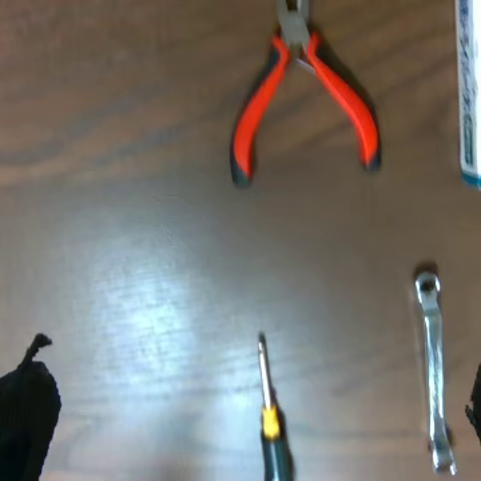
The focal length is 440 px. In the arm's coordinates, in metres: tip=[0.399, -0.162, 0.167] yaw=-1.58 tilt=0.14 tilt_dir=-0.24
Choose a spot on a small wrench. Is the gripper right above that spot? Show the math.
Small wrench: at (433, 368)
Where the gripper would land: (252, 210)
Error right in the picture ≈ 0.125 m
Error up in the picture ≈ -0.111 m
Picture right, in the arm's axes = (cos(yaw), sin(yaw)) = (cos(-1.58), sin(-1.58)) = (-0.009, -1.000)
Picture up, in the arm's axes = (-sin(yaw), cos(yaw)) = (1.000, -0.009)
Move = error right × picture right + error up × picture up = 0.125 × (-0.009, -1.000) + (-0.111) × (1.000, -0.009) = (-0.112, -0.124) m
New position = tip + move = (0.399, -0.162) + (-0.112, -0.124) = (0.287, -0.286) m
Distance to move = √((-0.112)² + (-0.124)²) = 0.167 m
Lined up (within 0.02 m)? 0.167 ≥ 0.02, so no
